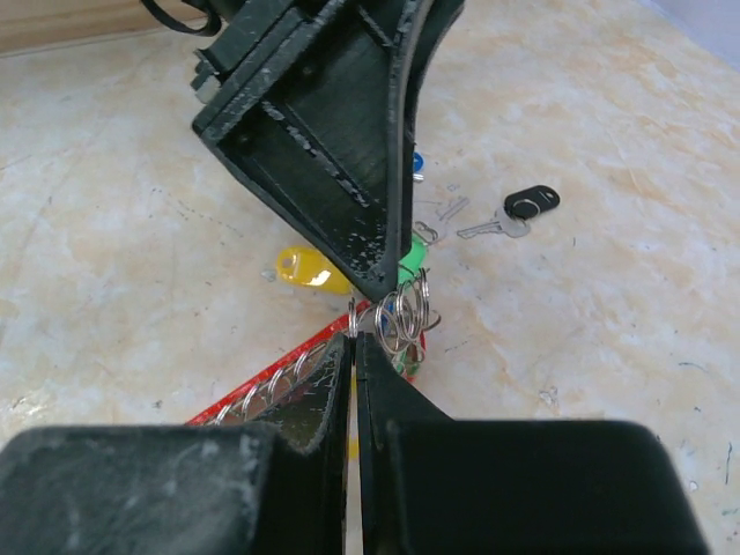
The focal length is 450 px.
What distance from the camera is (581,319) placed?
279 millimetres

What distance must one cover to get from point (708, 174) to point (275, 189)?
1.272ft

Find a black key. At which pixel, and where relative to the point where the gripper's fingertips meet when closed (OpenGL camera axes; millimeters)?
[526,206], offset (113, 72, -167)

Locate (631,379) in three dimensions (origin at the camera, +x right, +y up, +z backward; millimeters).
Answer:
(152, -57, -261)

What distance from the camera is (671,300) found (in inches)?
11.68

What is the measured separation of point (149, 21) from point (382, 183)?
33.4cm

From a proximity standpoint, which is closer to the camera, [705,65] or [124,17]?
[124,17]

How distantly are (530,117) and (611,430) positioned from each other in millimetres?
395

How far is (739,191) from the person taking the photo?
36.7cm

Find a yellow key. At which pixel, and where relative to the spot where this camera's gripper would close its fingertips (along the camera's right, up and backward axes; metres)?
(306,268), offset (-0.032, 0.027, -0.112)

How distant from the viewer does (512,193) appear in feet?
1.059

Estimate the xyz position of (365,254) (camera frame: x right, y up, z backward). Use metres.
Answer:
(-0.001, 0.009, -0.161)

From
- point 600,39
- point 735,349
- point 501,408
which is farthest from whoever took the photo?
point 600,39

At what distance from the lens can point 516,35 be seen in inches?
17.65

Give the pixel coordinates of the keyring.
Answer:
[399, 318]

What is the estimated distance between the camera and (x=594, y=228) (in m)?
0.322

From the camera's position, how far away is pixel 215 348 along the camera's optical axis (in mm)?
238

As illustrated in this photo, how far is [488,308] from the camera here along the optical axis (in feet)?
0.898

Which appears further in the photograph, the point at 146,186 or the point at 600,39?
the point at 600,39

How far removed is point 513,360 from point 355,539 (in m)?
0.181
